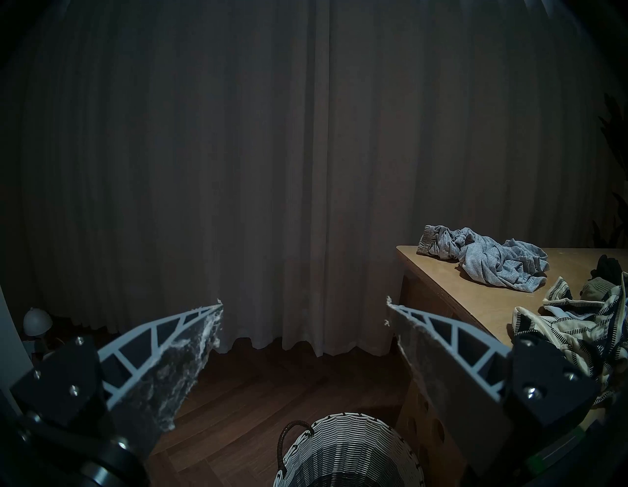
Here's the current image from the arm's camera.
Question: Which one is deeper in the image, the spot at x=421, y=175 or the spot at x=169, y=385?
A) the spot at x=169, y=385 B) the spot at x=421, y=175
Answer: B

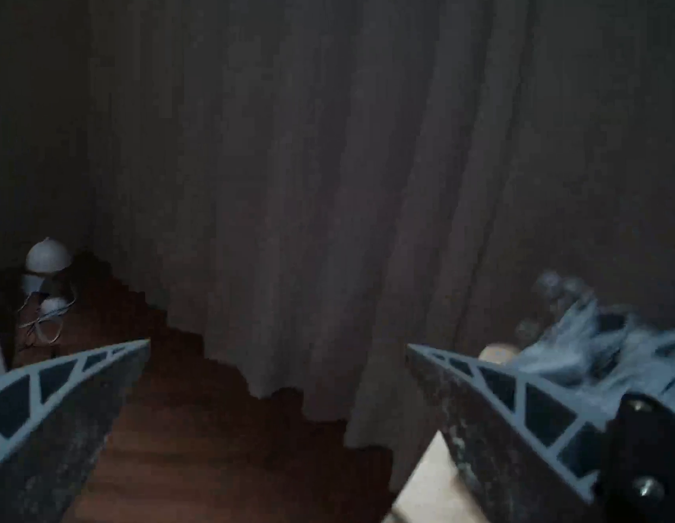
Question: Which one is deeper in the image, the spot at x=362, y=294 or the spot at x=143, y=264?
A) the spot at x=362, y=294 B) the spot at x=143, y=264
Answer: B

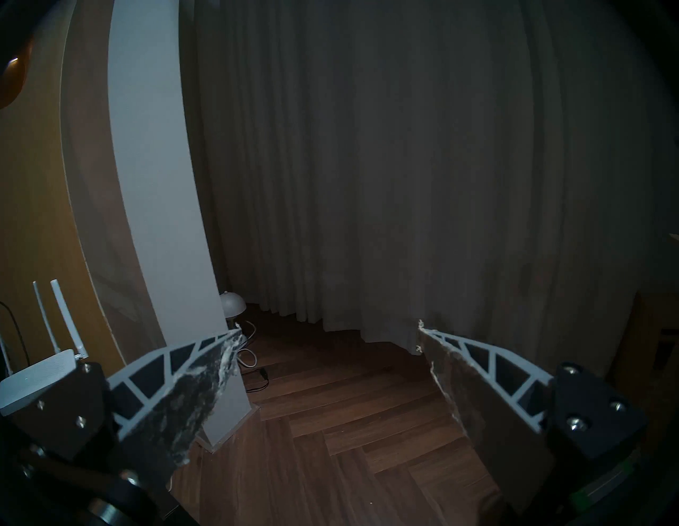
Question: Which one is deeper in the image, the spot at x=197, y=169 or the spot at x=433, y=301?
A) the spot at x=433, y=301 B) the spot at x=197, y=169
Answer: B

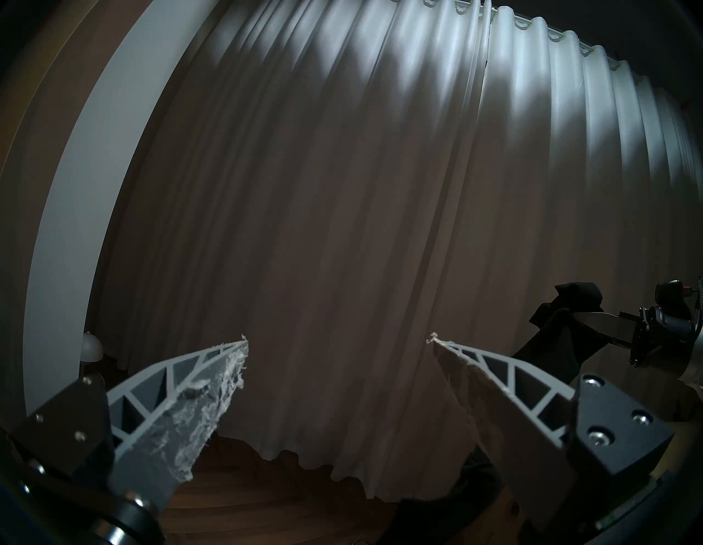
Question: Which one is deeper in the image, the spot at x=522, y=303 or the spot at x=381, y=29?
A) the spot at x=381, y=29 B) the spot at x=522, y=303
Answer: A

